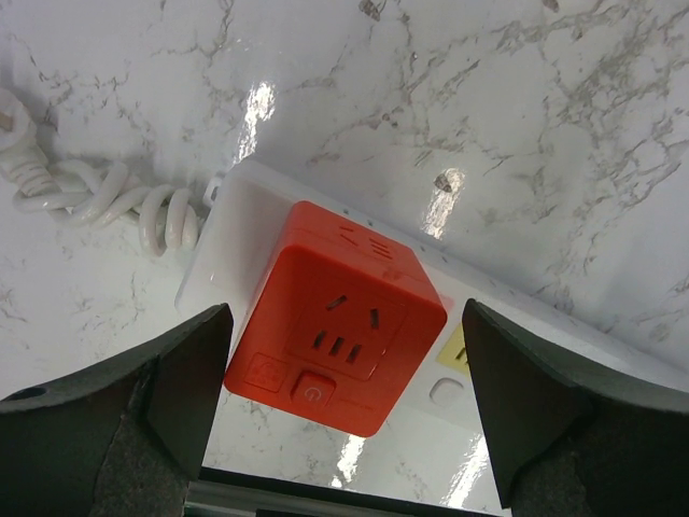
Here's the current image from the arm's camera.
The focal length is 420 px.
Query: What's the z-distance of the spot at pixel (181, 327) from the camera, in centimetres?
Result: 11.8 cm
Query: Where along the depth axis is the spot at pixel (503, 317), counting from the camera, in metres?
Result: 0.128 m
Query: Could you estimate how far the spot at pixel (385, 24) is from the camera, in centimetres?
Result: 18.4 cm
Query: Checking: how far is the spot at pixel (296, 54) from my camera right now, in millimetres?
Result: 186 mm
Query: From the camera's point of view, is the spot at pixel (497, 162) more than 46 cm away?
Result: No
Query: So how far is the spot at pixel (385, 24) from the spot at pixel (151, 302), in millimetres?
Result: 182 mm
